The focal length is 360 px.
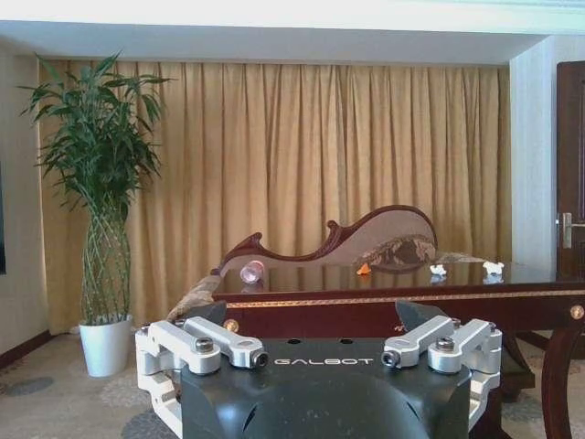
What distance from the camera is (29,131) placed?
286.6 centimetres

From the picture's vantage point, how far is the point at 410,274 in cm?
128.3

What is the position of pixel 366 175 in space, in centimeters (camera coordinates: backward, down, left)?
(-327.2, -44.6, -65.3)

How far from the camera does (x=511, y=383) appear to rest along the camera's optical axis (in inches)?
74.87

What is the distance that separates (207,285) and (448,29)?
233.7 cm

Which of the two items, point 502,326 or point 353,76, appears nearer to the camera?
point 502,326

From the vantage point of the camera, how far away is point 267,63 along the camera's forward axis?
3155mm

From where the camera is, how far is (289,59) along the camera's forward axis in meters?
3.041

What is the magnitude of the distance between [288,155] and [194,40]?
3.795 ft

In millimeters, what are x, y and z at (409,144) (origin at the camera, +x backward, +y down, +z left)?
(-3314, -731, -1060)

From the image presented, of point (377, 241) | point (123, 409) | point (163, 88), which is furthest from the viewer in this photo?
point (163, 88)

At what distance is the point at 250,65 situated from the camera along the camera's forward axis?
10.327 feet

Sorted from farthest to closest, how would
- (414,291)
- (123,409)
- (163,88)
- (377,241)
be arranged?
(163,88)
(377,241)
(123,409)
(414,291)

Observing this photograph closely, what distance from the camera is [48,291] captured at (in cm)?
302.2

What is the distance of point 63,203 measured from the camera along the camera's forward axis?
2.944m

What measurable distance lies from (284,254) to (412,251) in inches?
46.27

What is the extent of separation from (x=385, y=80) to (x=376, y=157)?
0.713 m

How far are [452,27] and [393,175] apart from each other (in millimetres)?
1265

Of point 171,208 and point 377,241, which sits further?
point 171,208

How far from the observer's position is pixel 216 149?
10.312 ft

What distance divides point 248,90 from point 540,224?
257.5 cm

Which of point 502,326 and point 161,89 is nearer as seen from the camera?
point 502,326

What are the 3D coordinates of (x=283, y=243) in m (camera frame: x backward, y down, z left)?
(-3.222, 0.173, 0.092)
